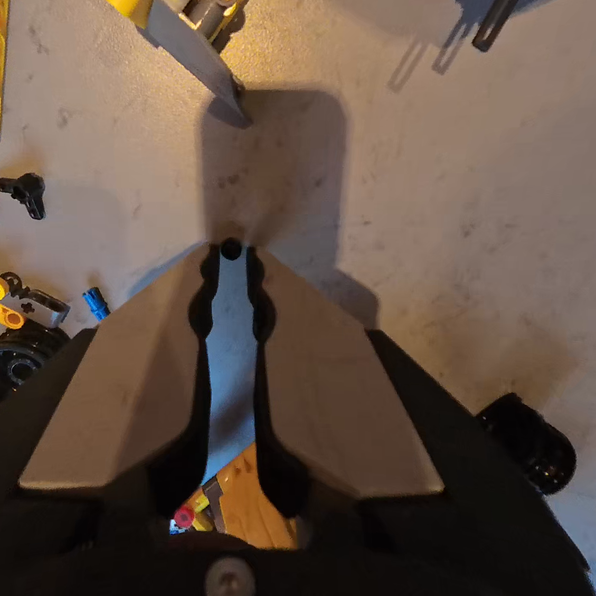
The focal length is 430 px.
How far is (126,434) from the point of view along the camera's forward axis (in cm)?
6.9

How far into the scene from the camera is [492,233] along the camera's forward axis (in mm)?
163

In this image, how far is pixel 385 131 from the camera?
143mm

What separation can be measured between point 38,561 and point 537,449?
0.17 m

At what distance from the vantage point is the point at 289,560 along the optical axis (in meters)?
0.05

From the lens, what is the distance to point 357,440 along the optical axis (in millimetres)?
74

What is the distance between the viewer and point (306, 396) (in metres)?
0.08

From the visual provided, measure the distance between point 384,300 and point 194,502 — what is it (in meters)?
0.11

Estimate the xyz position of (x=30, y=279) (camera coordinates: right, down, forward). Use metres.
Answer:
(-0.101, -0.007, 0.146)

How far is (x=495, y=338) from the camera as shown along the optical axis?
18.3 centimetres

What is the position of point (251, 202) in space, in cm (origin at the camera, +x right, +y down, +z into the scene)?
(-1.7, -3.3, 14.6)

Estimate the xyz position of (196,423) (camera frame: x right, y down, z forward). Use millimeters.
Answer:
(-18, 22, 72)

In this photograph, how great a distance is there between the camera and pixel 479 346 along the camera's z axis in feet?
0.60

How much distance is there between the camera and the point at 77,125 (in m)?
0.13
